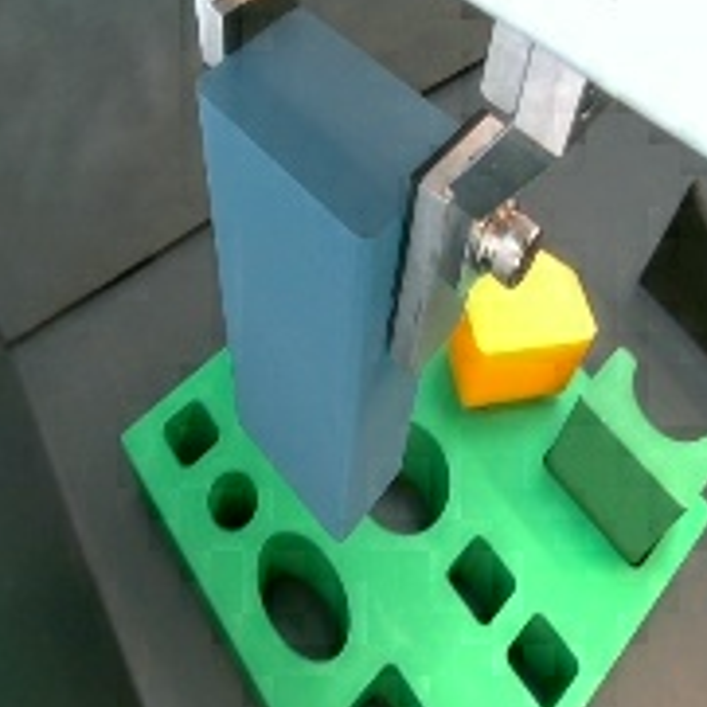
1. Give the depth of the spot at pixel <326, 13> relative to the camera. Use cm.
49.1 cm
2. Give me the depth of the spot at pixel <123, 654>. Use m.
0.326 m
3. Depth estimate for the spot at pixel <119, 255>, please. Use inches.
17.1 in
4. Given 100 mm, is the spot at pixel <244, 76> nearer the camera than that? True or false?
false
